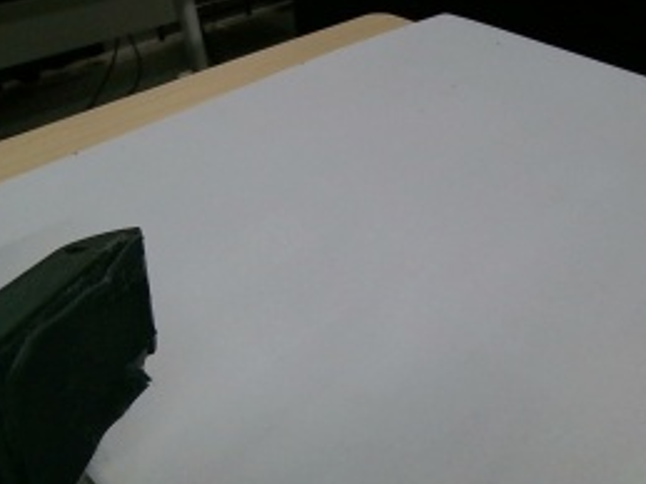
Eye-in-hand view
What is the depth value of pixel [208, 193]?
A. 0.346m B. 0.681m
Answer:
A
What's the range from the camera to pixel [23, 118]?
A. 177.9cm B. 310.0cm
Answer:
A
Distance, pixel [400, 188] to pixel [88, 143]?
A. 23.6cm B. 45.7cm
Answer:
A
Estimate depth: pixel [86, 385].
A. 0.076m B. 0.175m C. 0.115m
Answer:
A
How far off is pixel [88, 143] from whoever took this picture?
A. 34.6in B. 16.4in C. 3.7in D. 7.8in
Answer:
B
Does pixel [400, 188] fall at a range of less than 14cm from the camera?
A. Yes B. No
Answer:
B
